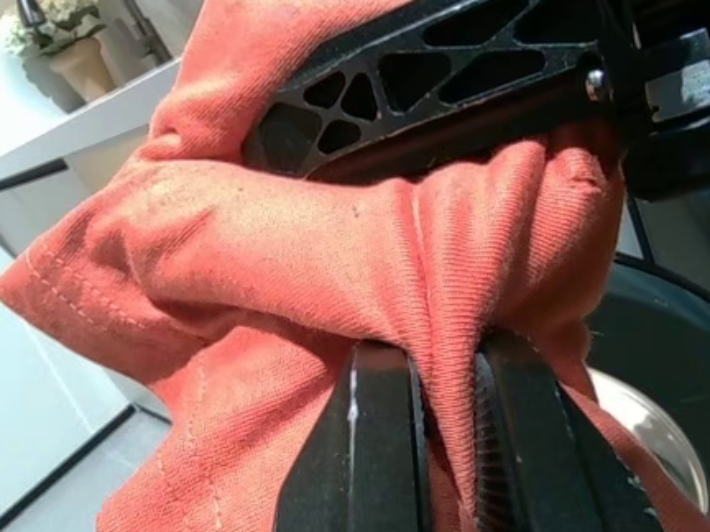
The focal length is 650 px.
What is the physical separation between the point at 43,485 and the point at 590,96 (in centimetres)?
177.9

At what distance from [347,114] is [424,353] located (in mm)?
60

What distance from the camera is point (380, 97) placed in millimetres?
131

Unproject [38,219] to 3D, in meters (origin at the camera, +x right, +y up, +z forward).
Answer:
(-0.577, 0.085, 1.181)

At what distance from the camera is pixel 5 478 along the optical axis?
154.0cm

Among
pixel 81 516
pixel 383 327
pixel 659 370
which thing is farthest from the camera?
pixel 81 516

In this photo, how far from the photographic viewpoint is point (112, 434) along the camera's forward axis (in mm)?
1650

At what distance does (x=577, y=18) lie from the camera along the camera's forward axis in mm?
117

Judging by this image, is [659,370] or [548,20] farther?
[659,370]

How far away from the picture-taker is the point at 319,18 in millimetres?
137

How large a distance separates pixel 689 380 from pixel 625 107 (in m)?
0.296

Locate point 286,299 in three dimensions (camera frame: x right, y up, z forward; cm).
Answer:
(-1.1, -0.6, 10.7)

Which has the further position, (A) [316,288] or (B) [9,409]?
(B) [9,409]

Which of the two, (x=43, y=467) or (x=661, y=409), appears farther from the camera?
(x=43, y=467)

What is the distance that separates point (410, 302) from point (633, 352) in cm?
30.0

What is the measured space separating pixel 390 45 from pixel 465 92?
0.017 m

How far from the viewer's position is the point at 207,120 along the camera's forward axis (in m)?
0.143

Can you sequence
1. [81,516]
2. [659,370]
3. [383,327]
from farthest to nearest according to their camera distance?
[81,516]
[659,370]
[383,327]

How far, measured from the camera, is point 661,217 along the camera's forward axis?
0.390 meters

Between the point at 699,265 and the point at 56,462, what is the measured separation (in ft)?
5.344

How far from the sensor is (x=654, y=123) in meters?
0.120

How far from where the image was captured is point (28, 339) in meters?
1.551

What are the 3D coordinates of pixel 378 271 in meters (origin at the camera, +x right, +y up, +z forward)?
(0.004, -0.001, 0.103)
